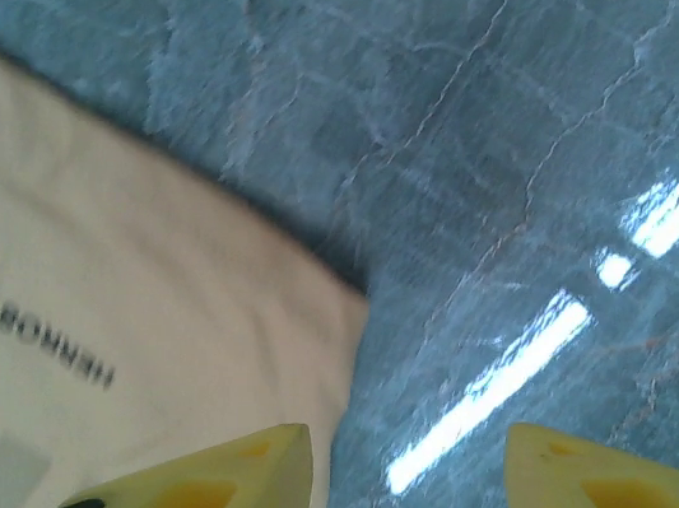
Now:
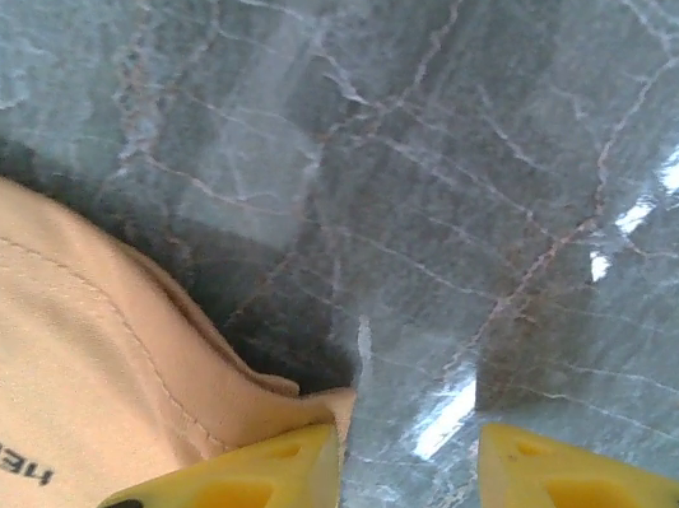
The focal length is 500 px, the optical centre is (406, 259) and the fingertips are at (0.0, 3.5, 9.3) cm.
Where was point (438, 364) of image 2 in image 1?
[420, 321]
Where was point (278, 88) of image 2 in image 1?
[331, 132]
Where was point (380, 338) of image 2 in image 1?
[382, 300]
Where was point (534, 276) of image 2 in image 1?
[487, 260]
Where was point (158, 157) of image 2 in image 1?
[247, 170]
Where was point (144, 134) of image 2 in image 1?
[240, 154]
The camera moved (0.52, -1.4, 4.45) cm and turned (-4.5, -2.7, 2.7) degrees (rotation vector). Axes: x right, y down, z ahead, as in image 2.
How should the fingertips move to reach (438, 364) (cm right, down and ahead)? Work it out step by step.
In image 1: (420, 321)
Lens distortion: small
With the camera's turn undone = (420, 321) rotated by (4.5, 2.7, -2.7) degrees = (445, 280)
Shift in y = 280 - 364 = -84 px
Pixels from centre = 280 - 259 = 21 px
Depth = (focal length × move down - pixels from centre × move ahead) / shift = (500 × (-1.4) - 21 × 4.45) / (-84) = (-700 - 93.45) / (-84) = -793.45 / (-84) = 9.4 cm
Right of the camera = (x - centre x) × depth / focal length = (438 - 406) × 9.4 / 500 = 0.6 cm
Down from the camera = (y - centre y) × depth / focal length = (364 - 259) × 9.4 / 500 = 2.0 cm
From the fingertips = (right, down, depth) - fingertips = (0.6, 2.0, 9.4) - (0.0, 3.5, 9.3) = (0.6, -1.5, 0.1) cm
Between the fingers? maybe
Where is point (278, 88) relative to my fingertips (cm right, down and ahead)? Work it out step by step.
In image 1: (331, 132)
Lens distortion: small
With the camera's turn undone = (331, 132) rotated by (4.5, 2.7, -2.7) degrees = (347, 93)
Shift in x = 347 - 278 = 69 px
Pixels from centre = 347 - 406 = -59 px
Depth = (focal length × move right - pixels from centre × move ahead) / shift = (500 × 0.52 - (-59) × 4.45) / 69 = (260 - (-262.55)) / 69 = 522.55 / 69 = 7.6 cm
Right of the camera = (x - centre x) × depth / focal length = (278 - 406) × 7.6 / 500 = -1.9 cm
Down from the camera = (y - centre y) × depth / focal length = (88 - 259) × 7.6 / 500 = -2.6 cm
From the fingertips = (right, down, depth) - fingertips = (-1.9, -2.6, 7.6) - (0.0, 3.5, 9.3) = (-1.9, -6.1, -1.7) cm
Between the fingers? no
